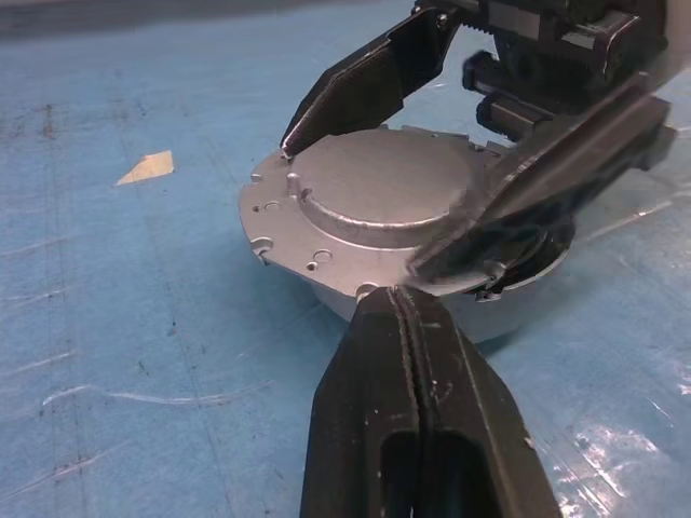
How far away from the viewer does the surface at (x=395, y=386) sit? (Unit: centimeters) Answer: Around 6.4 centimeters.
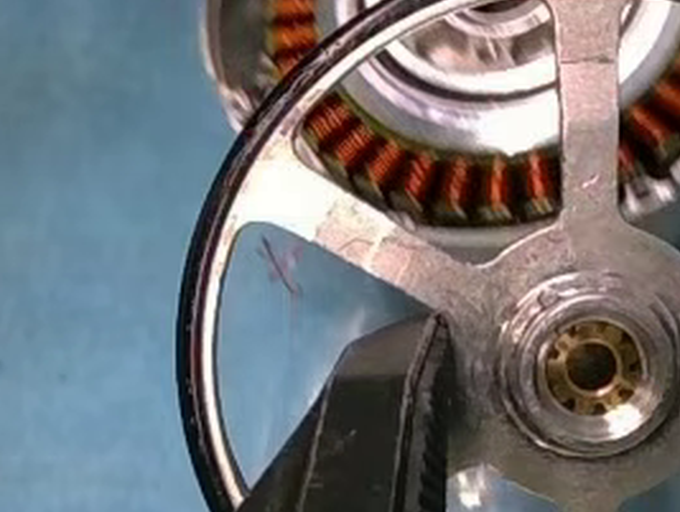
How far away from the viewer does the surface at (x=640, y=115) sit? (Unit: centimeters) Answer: Around 13.8 centimeters.
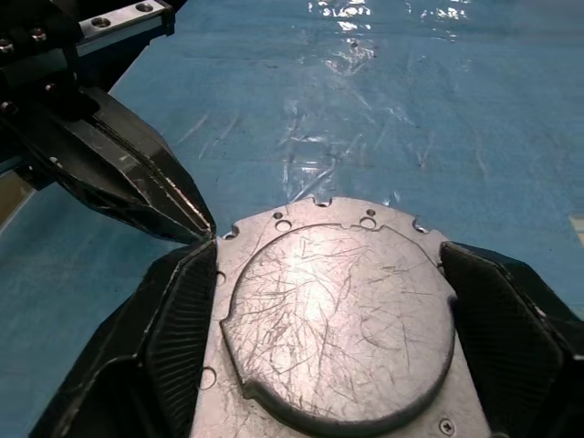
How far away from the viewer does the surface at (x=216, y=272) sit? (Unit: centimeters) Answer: Around 9.2 centimeters.
